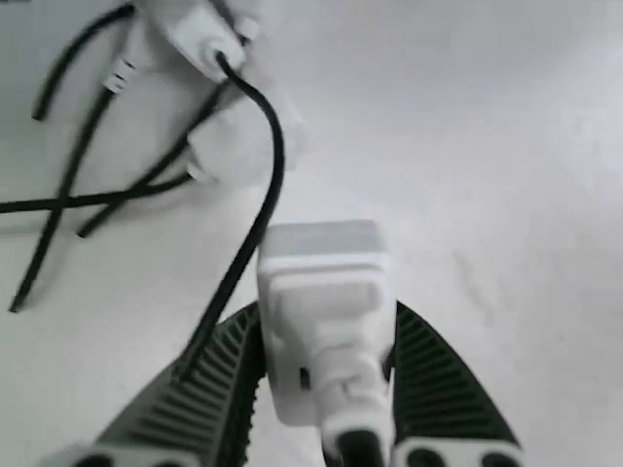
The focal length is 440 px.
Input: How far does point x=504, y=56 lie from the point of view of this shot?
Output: about 205 mm
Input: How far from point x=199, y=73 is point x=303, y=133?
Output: about 60 mm
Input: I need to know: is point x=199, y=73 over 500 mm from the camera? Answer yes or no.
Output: no
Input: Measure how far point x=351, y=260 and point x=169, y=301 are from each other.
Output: about 146 mm
